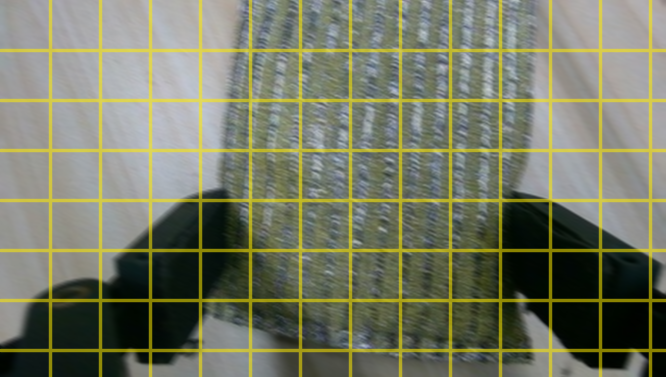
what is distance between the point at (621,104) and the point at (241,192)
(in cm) My estimate is 12.3 cm.
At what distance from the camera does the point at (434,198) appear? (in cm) Somewhere near 8.8 cm.
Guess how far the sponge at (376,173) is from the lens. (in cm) Depth: 8.9 cm.
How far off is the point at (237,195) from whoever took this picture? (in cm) It's about 9.2 cm away.
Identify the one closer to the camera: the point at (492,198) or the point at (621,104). The point at (492,198), by the look of it.
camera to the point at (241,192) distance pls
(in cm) It's roughly 9.2 cm from the lens.
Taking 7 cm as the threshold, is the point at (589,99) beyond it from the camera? Yes.
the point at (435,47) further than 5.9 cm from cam Yes.
